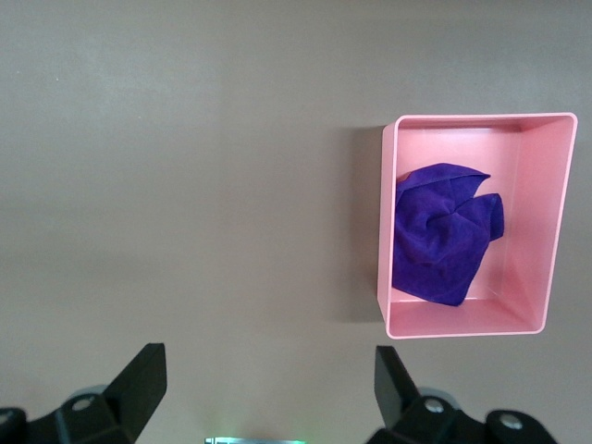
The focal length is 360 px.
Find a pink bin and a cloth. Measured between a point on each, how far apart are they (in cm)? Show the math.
Pink bin: at (524, 150), depth: about 56.3 cm
Cloth: at (447, 227), depth: about 56.6 cm
Offset in the image plane: about 17.3 cm
Depth offset = 56.6 - 56.3 = 0.3 cm
Distance = sqrt(offset in the image plane^2 + depth offset^2) = sqrt(17.3^2 + 0.3^2) = 17.3 cm
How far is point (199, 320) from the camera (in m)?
0.629
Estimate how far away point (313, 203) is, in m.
0.583
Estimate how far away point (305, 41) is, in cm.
52.7
